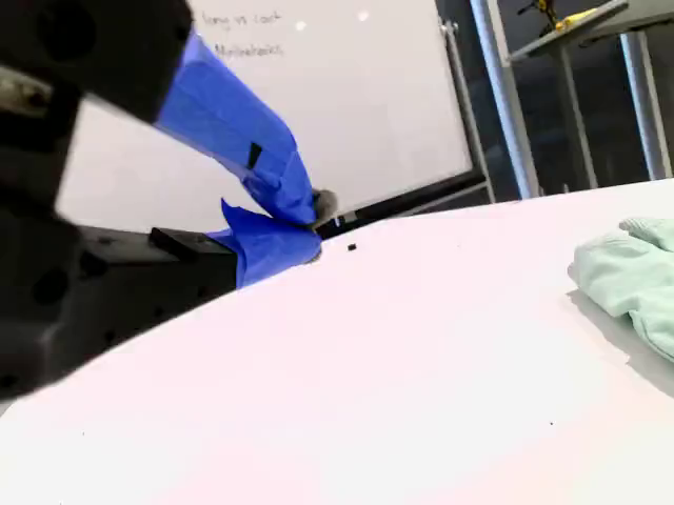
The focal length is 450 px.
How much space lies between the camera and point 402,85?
818 mm

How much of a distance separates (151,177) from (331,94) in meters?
0.321

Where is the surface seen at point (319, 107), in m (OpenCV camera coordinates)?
(-0.067, -0.246, 0.748)

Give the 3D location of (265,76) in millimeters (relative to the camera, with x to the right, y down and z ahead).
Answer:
(-146, -284, 706)

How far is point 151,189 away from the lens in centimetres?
63.2

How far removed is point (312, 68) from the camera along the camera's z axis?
29.10 inches

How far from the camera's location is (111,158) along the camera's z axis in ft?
1.994

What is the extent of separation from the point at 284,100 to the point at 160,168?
0.224 metres

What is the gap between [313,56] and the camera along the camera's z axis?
739 millimetres

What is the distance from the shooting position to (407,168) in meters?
0.831

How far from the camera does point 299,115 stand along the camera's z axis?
2.406ft

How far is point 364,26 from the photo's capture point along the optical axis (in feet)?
2.554

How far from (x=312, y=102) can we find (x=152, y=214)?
315mm

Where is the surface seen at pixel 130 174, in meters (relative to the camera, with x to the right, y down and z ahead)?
(-0.310, -0.103, 0.619)

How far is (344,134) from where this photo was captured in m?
0.771
